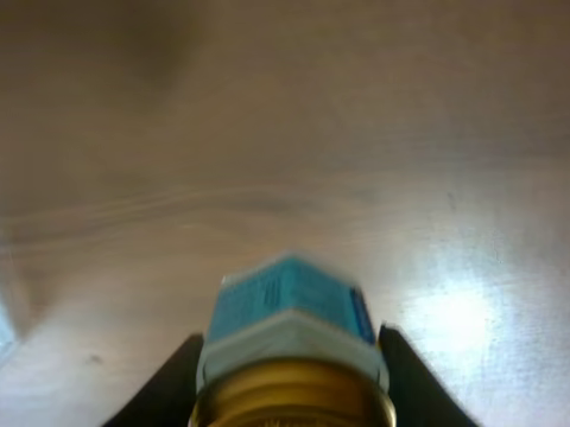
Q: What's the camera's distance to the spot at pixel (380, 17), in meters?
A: Approximately 0.203 m
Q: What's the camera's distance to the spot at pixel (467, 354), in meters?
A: Approximately 0.262 m
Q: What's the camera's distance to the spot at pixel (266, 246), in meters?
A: Approximately 0.242 m
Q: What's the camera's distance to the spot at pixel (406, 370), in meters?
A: Approximately 0.071 m
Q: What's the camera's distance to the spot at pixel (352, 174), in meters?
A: Approximately 0.227 m
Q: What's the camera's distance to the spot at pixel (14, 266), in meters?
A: Approximately 0.250 m
